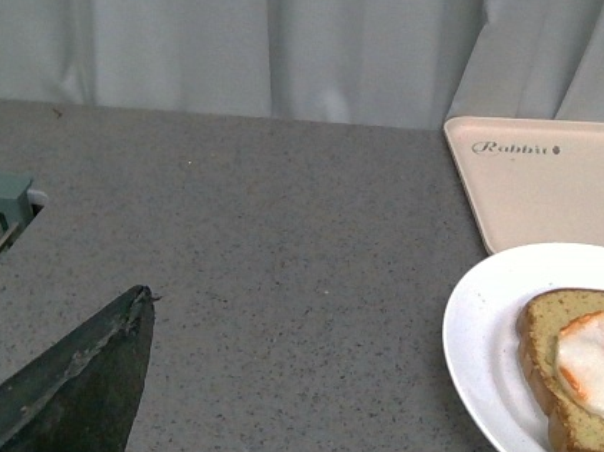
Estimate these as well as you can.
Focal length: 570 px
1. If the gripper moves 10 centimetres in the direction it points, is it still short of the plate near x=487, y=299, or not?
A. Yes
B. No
A
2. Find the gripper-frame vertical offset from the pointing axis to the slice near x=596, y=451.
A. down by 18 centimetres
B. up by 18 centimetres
A
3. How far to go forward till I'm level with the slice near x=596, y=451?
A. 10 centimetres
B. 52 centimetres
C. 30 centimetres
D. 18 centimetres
A
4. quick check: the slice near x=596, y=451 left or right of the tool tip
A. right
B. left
A
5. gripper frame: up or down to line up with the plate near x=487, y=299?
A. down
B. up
A
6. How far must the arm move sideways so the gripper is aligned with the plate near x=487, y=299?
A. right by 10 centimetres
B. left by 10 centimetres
A
